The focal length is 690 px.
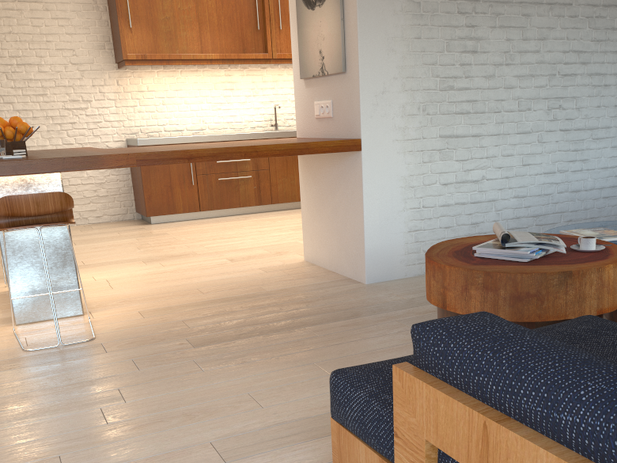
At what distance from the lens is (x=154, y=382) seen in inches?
116

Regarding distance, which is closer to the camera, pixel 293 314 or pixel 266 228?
pixel 293 314

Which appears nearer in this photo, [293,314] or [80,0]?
[293,314]

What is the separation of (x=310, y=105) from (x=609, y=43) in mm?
2188

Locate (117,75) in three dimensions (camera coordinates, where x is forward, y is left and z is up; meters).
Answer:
(8.06, 2.10, 1.68)

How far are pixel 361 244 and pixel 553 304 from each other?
1942 mm

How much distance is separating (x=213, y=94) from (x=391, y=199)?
455cm

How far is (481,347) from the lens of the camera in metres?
1.27

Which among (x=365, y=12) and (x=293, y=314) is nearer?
(x=293, y=314)

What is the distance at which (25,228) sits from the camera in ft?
11.5

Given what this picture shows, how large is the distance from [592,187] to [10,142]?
3972 mm

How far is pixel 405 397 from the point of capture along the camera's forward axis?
144 centimetres

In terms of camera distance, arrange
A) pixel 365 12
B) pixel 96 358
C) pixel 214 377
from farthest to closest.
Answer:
1. pixel 365 12
2. pixel 96 358
3. pixel 214 377

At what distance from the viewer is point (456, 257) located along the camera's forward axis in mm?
3009

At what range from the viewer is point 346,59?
4440 millimetres

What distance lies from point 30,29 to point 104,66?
0.78 metres

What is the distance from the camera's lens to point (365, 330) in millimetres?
3510

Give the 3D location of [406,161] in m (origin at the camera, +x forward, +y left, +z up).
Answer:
(4.52, -0.63, 0.44)

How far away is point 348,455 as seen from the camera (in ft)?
6.02

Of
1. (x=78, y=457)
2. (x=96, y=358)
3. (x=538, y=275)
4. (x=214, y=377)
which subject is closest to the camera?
(x=78, y=457)

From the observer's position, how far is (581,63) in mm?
5011

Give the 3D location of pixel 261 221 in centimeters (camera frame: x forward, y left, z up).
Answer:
(765, 51, 10)

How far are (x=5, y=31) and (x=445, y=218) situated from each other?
17.3 feet
